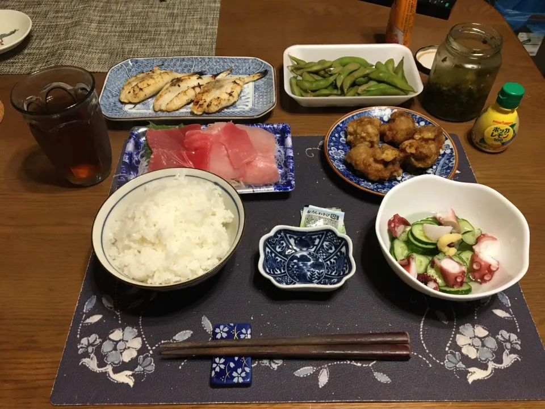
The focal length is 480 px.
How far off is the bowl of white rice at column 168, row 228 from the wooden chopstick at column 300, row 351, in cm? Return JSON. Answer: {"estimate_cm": 15.0}
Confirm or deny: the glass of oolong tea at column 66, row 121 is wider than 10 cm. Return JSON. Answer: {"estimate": false}
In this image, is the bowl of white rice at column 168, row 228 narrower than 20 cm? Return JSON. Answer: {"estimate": true}
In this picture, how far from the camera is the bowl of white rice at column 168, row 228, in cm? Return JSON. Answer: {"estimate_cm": 41.3}
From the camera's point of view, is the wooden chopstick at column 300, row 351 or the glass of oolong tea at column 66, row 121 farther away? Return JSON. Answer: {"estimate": "glass of oolong tea"}
